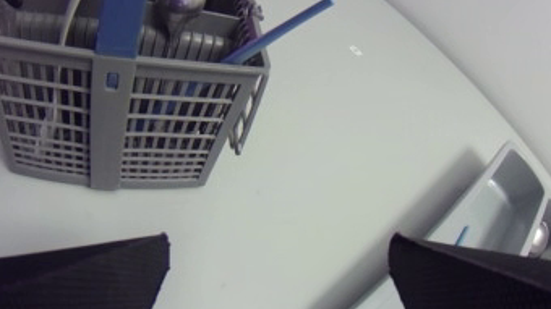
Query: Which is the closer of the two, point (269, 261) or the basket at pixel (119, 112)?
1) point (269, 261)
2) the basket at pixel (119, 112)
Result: 2) the basket at pixel (119, 112)
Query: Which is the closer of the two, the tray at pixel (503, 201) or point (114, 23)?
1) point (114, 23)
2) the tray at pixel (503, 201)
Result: 1) point (114, 23)
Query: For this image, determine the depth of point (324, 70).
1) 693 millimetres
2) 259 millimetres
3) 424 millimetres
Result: 3) 424 millimetres
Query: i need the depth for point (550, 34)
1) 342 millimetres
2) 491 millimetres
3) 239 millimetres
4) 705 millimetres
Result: 2) 491 millimetres
